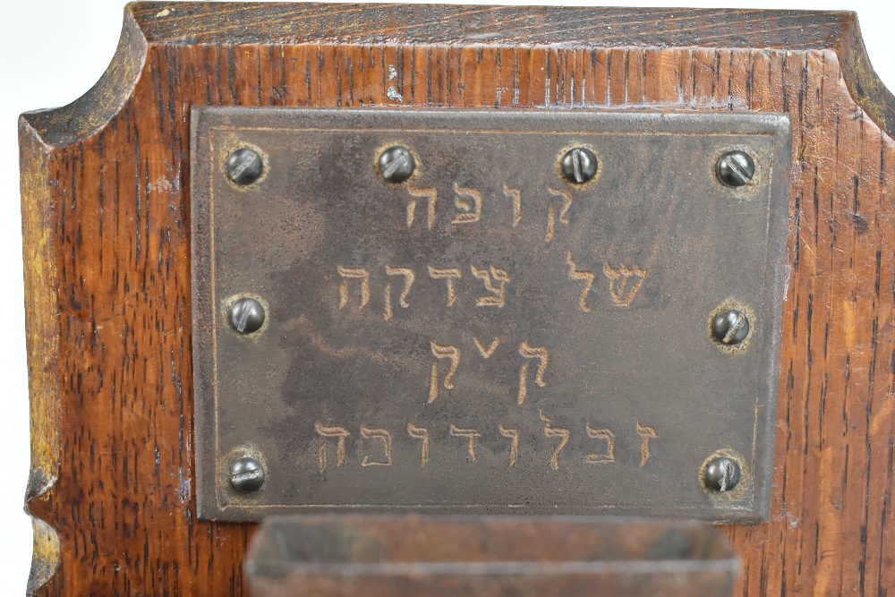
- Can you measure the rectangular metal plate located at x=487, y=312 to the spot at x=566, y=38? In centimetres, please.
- 6.1 centimeters
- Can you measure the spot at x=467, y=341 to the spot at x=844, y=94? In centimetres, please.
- 9.6 centimeters
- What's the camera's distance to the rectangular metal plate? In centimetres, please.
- 30.7 centimeters
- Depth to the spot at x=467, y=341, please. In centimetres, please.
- 30.8 centimeters
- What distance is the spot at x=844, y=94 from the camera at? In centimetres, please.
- 30.5 centimeters
